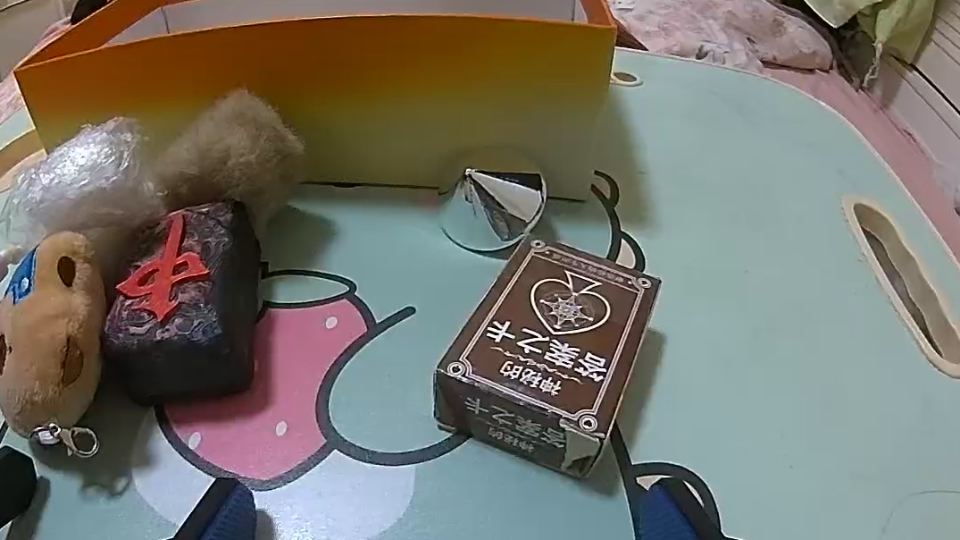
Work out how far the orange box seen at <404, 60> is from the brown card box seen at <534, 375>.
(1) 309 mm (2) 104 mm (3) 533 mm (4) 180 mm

(2)

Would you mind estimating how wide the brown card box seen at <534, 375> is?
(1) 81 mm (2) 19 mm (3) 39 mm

(3)

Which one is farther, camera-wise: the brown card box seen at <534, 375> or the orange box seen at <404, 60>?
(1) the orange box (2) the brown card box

(1)

